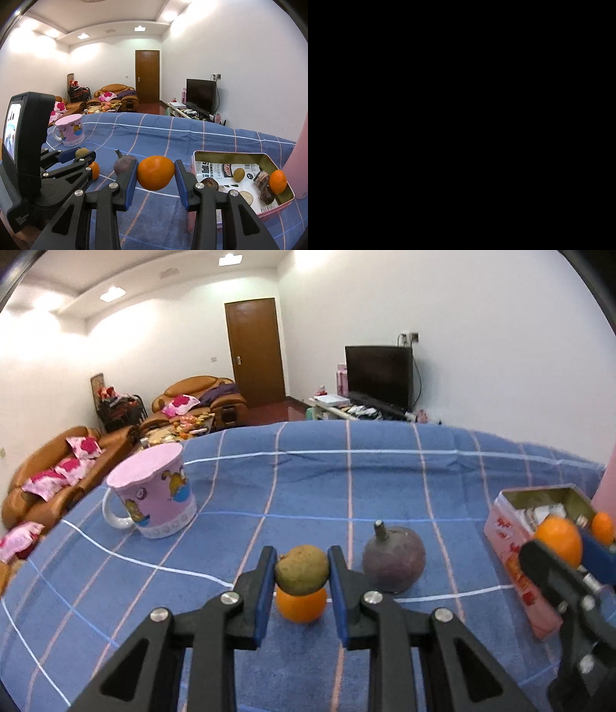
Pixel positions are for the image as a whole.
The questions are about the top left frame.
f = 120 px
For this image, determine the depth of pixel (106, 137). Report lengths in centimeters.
35 centimetres

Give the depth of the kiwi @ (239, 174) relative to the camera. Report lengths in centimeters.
18 centimetres

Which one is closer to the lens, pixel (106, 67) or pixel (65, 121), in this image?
pixel (65, 121)

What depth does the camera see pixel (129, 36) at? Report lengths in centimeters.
321 centimetres

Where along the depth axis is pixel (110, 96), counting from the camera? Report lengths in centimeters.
319 centimetres

